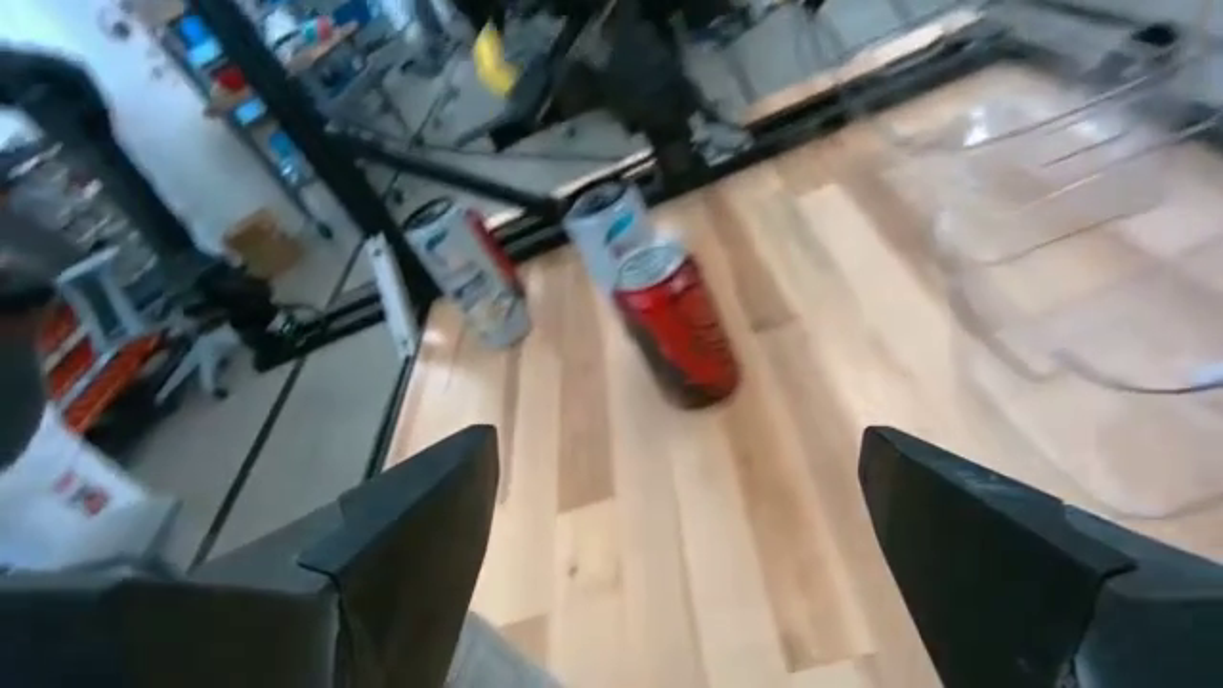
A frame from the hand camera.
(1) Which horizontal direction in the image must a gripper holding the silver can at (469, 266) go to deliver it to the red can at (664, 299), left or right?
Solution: right
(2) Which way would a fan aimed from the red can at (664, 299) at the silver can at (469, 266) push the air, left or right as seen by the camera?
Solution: left
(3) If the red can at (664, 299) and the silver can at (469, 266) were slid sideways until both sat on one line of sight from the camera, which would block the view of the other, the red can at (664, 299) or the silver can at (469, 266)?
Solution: the red can
